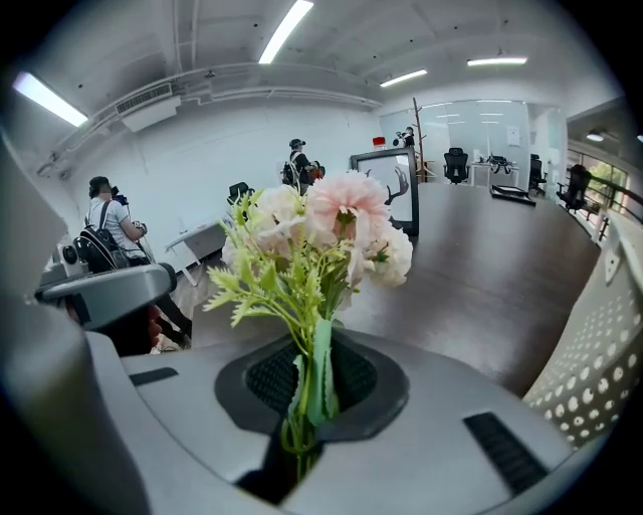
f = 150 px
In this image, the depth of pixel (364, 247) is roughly 10.4 cm.
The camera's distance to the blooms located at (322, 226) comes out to 10.2 cm.
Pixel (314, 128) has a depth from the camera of 316.7 cm.
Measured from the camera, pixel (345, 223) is 10.4 cm away.
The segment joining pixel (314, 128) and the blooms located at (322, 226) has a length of 436.8 cm.
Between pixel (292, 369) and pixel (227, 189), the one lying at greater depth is pixel (227, 189).
